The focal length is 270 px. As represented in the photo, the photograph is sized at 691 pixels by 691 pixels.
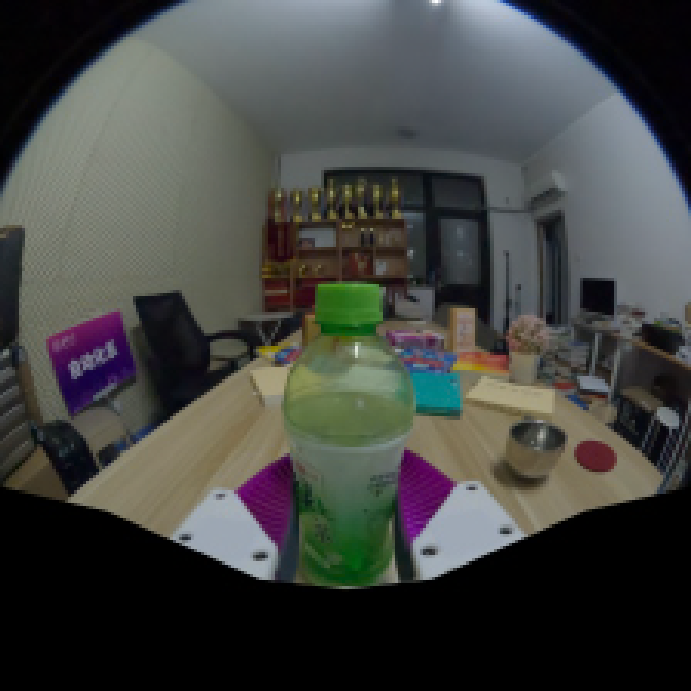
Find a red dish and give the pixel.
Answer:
(593, 455)

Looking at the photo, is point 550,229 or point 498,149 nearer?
point 498,149

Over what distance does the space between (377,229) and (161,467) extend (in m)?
3.295

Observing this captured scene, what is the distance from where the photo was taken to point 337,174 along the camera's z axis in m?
3.074

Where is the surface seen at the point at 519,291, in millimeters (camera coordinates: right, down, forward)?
(2245, -683, 2936)

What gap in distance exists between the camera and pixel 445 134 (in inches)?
93.86

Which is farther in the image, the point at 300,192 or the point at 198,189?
the point at 300,192

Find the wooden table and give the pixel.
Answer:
(186, 464)

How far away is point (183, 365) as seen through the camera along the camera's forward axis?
1316mm

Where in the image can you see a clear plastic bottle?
(347, 448)

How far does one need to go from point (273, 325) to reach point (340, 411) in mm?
2814

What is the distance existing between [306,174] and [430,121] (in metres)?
1.775

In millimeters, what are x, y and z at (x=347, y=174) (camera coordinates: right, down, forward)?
(-3, -2251, 3067)

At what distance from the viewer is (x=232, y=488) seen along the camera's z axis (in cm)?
25.0

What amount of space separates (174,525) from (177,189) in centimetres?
210.1

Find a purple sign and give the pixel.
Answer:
(91, 359)

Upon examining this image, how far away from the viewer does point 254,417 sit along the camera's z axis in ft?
1.401

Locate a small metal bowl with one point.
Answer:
(538, 448)

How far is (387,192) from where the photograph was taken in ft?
10.139

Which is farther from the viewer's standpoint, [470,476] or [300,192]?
[300,192]

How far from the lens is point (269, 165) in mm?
2876

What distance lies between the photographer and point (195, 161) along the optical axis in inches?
59.21
